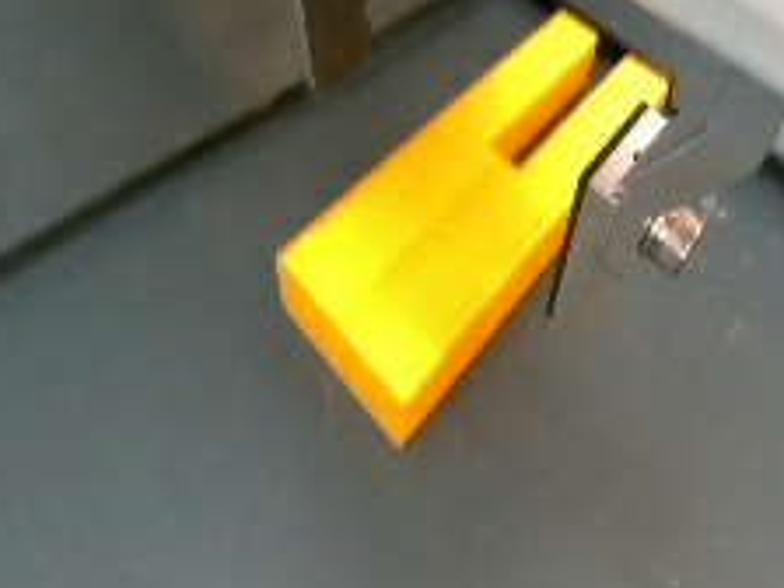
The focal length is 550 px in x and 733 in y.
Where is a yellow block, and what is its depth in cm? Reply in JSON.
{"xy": [411, 274], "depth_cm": 15.8}
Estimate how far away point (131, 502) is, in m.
0.142
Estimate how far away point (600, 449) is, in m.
0.158
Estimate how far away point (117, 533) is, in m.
0.138
